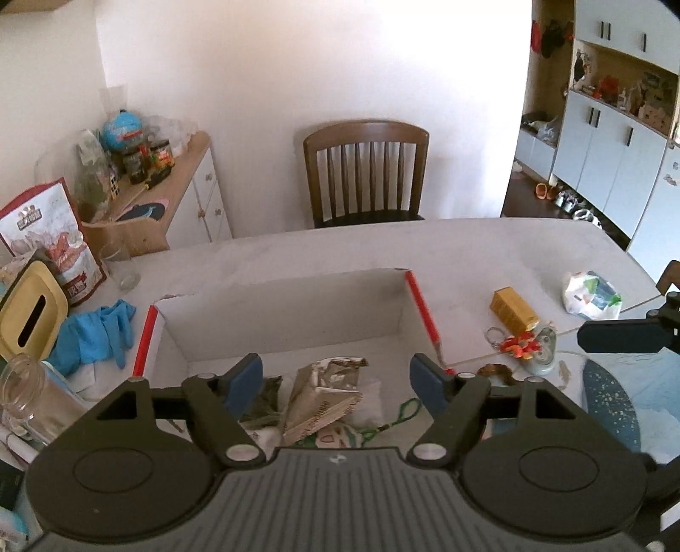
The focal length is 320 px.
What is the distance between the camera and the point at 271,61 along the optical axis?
0.838 meters

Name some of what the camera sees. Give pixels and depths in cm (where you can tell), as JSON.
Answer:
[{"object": "crumpled white wrapper", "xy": [590, 293], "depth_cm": 37.2}, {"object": "red-orange charm", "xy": [516, 345], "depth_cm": 34.8}, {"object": "white cardboard box", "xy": [288, 309], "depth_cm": 33.7}, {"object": "small yellow carton", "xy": [513, 307], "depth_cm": 37.7}, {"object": "table", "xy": [446, 251], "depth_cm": 51.1}, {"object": "dark green packet", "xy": [265, 397]}]

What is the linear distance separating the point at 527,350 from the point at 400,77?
1013mm

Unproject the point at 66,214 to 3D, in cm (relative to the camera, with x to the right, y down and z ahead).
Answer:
(-44.2, -11.4, 37.2)

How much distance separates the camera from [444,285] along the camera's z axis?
455 millimetres

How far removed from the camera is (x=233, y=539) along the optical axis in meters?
0.035

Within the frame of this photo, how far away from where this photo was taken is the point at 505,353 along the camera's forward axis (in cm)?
36.2

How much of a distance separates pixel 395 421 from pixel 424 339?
0.319ft

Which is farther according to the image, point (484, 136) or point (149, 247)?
point (484, 136)

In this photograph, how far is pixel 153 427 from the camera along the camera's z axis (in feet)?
0.207

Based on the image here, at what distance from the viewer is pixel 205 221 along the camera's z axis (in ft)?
2.859

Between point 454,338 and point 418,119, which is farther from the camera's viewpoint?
point 418,119

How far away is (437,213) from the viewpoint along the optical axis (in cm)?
137.4

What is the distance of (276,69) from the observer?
86.1 centimetres

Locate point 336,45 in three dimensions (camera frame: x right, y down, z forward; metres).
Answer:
(-0.001, -0.783, 0.834)

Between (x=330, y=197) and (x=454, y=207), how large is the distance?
610mm

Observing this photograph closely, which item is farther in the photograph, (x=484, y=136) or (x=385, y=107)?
(x=484, y=136)

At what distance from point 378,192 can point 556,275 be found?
0.823 metres
